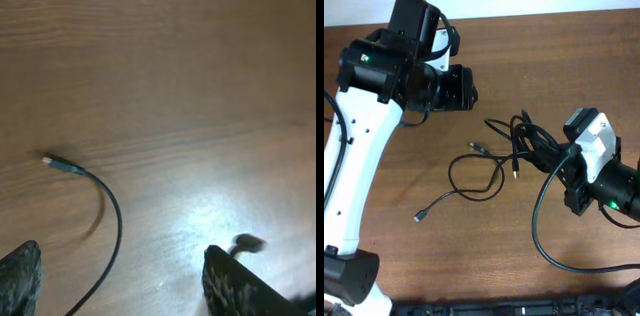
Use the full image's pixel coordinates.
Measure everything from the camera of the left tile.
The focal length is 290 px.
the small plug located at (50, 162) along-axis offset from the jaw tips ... 23.6 centimeters
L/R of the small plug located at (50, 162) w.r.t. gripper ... left
